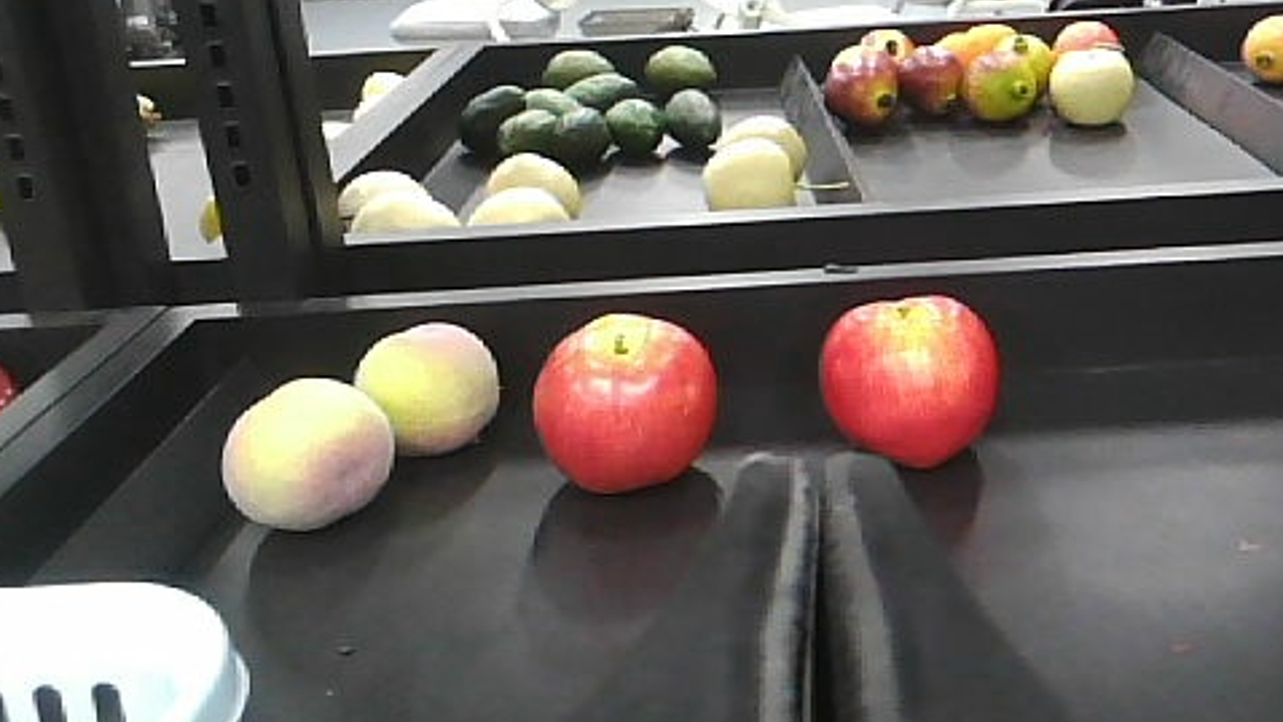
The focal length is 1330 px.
depth of the red round fruit seen at column 624, row 393	26.8 inches
the red round fruit seen at column 624, row 393 measured width	3.8 inches
